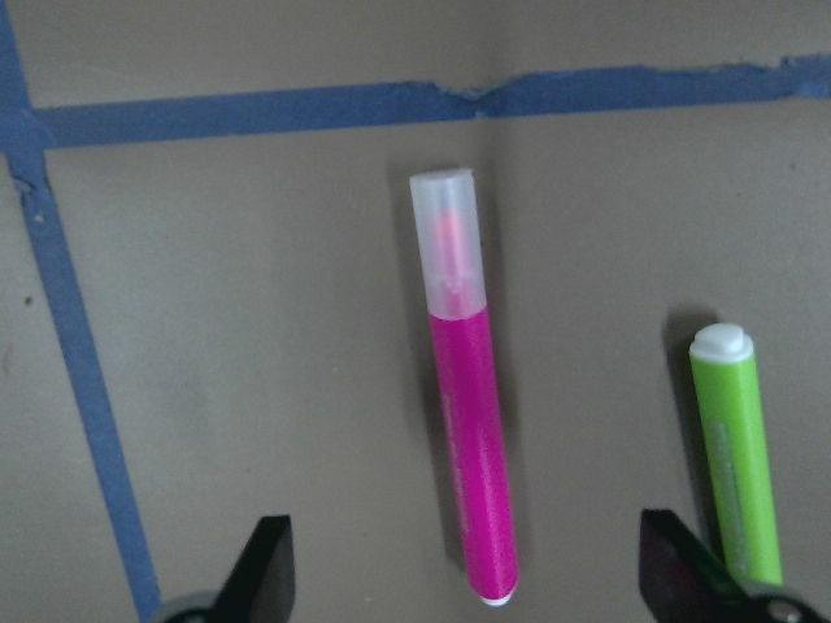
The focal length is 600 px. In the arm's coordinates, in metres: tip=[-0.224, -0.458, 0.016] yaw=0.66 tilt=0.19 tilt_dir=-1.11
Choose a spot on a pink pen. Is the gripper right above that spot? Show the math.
Pink pen: at (443, 194)
Going straight down, the gripper lands at: (460, 497)
Gap right in the picture: about -0.004 m
Gap up in the picture: about 0.086 m
Picture right, in the arm's axes = (cos(yaw), sin(yaw)) = (cos(0.66), sin(0.66)) = (0.790, 0.613)
Picture up, in the arm's axes = (-sin(yaw), cos(yaw)) = (-0.613, 0.790)
Move = gap right * picture right + gap up * picture up = -0.004 * (0.790, 0.613) + 0.086 * (-0.613, 0.790) = (-0.056, 0.065) m
New position = tip + move = (-0.224, -0.458) + (-0.056, 0.065) = (-0.280, -0.393) m
Length of the move = sqrt((-0.056)^2 + 0.065^2) = 0.086 m
Lined up (within 0.02 m)? 0.086 >= 0.02, so no
